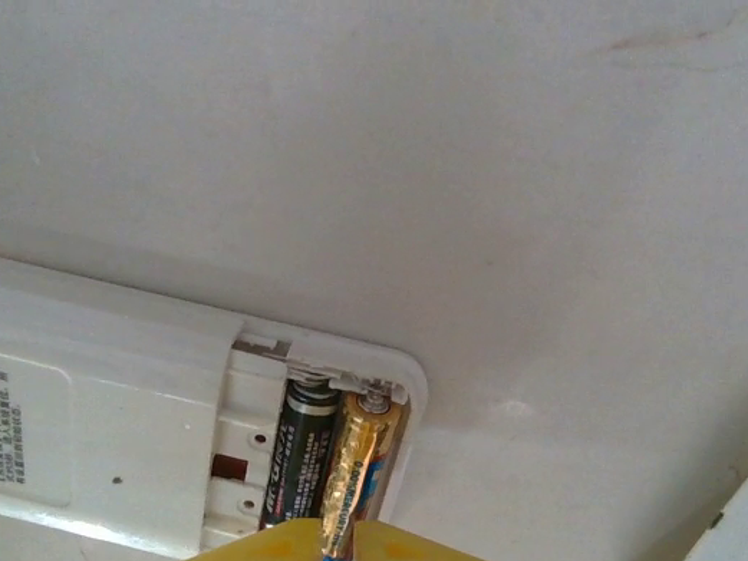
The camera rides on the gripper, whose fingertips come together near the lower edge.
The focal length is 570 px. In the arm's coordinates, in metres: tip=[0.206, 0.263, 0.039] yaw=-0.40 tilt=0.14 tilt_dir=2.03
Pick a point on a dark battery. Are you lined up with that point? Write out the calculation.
Dark battery: pixel (310, 402)
Where the gripper would land: (346, 500)
Gap right in the picture: about -0.006 m
Gap up in the picture: about 0.020 m
Picture right, in the arm's axes = (cos(yaw), sin(yaw)) = (cos(-0.40), sin(-0.40)) = (0.921, -0.389)
Picture up, in the arm's axes = (-sin(yaw), cos(yaw)) = (0.389, 0.921)
Move = gap right * picture right + gap up * picture up = -0.006 * (0.921, -0.389) + 0.020 * (0.389, 0.921) = (0.002, 0.021) m
Target = tip + move = (0.206, 0.263) + (0.002, 0.021) = (0.208, 0.284) m
Distance to move = sqrt(0.002^2 + 0.021^2) = 0.021 m
Lined up (within 0.02 m)? 0.021 >= 0.02, so no
